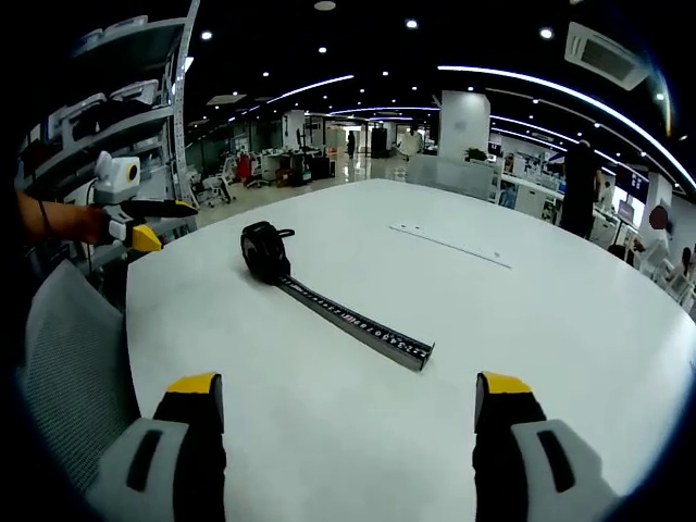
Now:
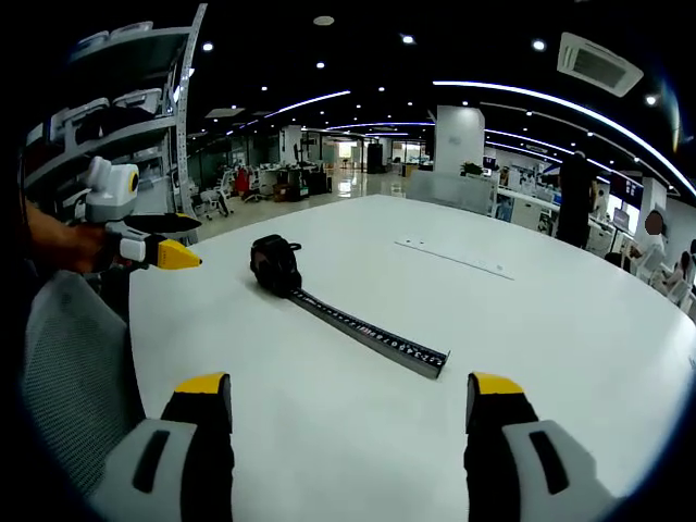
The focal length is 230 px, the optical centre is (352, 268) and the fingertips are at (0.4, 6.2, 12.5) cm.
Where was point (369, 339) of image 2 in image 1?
[353, 328]
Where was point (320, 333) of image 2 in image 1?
[307, 322]
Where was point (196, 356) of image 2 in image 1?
[189, 349]
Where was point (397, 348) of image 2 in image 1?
[380, 338]
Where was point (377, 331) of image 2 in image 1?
[362, 319]
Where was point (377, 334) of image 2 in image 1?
[362, 322]
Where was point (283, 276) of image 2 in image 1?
[271, 263]
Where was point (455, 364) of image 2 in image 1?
[438, 357]
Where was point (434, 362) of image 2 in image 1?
[418, 354]
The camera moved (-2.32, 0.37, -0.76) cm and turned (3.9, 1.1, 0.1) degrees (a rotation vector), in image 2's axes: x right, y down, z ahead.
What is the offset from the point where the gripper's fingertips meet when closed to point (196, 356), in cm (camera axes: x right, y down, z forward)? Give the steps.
Match in image 1: (189, 349)
Lens distortion: too large to triangulate
Depth by eye ≈ 22.1 cm
Right of the camera ≈ -19.2 cm
Down from the camera ≈ 10.8 cm
Offset = (right, down, depth) - fingertips = (-19.2, 10.8, 22.1) - (0.4, 6.2, 12.5) = (-19.6, 4.6, 9.6) cm
Would closing now pinch that exact spot? no
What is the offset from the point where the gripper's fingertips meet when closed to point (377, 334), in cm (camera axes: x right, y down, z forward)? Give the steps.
Match in image 1: (362, 322)
Lens distortion: too large to triangulate
Depth by eye ≈ 25.7 cm
Right of the camera ≈ 3.0 cm
Down from the camera ≈ 7.6 cm
Offset = (right, down, depth) - fingertips = (3.0, 7.6, 25.7) - (0.4, 6.2, 12.5) = (2.6, 1.4, 13.2) cm
Would closing now pinch that exact spot? no
